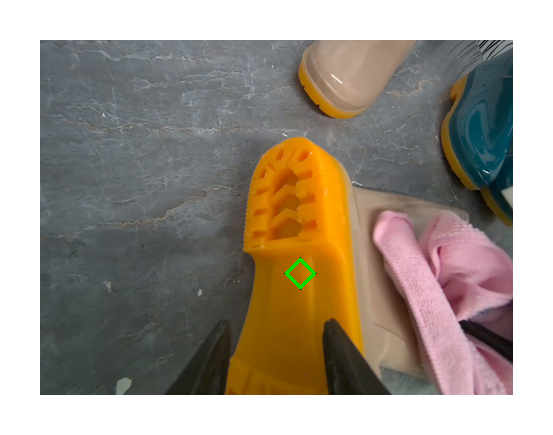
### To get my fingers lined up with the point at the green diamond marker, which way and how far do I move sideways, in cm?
Something like 1.1 cm to the right.

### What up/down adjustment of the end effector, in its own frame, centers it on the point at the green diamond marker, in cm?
Target offset 0.7 cm up.

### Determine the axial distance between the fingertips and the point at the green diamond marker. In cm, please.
2.3 cm along the approach axis.

